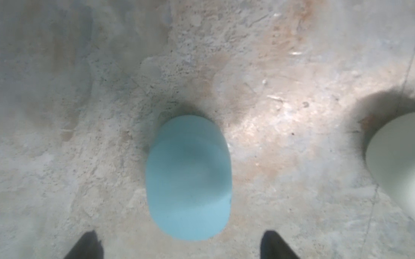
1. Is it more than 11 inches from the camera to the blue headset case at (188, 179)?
No
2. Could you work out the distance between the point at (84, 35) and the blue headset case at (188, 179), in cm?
About 8.0 centimeters
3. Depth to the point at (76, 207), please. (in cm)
About 16.4 centimeters
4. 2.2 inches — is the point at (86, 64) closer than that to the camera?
No
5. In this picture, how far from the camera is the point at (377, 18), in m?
About 0.109 meters
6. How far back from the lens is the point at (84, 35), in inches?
About 4.3 inches
